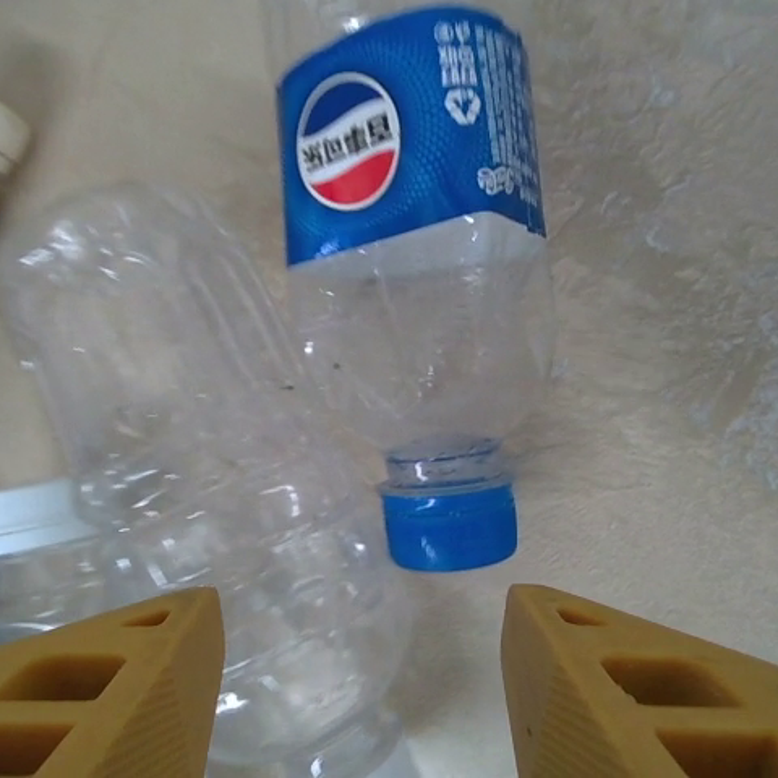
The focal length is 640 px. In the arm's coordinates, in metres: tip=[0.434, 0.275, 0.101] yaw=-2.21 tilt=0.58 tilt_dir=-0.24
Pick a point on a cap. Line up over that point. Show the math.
Cap: at (448, 522)
Spot straight below the gripper: (417, 554)
Error right in the picture ~ 0.007 m
Error up in the picture ~ 0.007 m
Picture right, in the arm's axes = (cos(yaw), sin(yaw)) = (cos(-2.21), sin(-2.21)) = (-0.597, -0.803)
Picture up, in the arm's axes = (-sin(yaw), cos(yaw)) = (0.803, -0.597)
Move = error right * picture right + error up * picture up = 0.007 * (-0.597, -0.803) + 0.007 * (0.803, -0.597) = (0.001, -0.010) m
Goal = tip + move = (0.434, 0.275) + (0.001, -0.010) = (0.435, 0.265) m
Distance to move = sqrt(0.001**2 + (-0.010)**2) = 0.010 m
Already lined up (within 0.02 m)? 0.010 < 0.02, so yes
